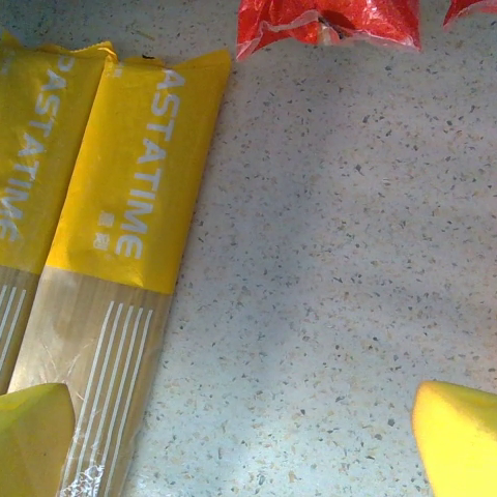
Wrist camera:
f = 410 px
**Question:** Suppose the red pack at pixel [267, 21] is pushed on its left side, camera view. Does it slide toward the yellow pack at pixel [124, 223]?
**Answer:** No

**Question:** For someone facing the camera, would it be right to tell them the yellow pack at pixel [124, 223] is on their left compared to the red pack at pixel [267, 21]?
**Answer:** No

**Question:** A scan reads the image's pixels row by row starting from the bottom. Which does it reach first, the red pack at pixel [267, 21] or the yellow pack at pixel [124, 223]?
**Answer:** The yellow pack

